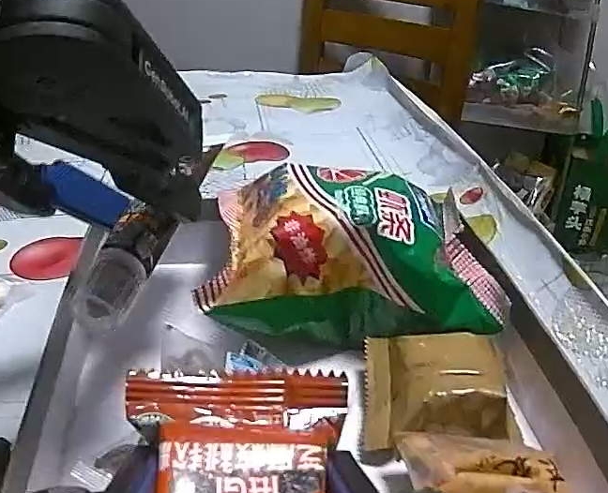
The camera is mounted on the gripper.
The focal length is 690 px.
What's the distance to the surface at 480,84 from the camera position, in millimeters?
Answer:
Roughly 1447 mm
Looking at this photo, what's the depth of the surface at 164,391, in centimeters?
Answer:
Roughly 14.7 cm
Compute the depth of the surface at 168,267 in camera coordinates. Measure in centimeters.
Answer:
Roughly 37.8 cm
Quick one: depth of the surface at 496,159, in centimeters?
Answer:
Roughly 164.8 cm
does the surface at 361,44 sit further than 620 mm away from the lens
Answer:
Yep
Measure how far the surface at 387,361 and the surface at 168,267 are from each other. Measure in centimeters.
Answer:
Roughly 14.6 cm
